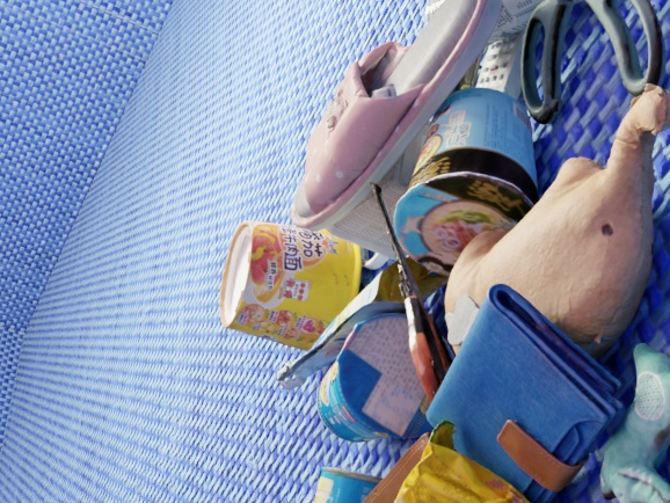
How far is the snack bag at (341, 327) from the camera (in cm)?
90.4
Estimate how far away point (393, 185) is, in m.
0.890
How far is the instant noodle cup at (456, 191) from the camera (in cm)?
80.2
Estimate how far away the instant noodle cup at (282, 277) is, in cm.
106.2
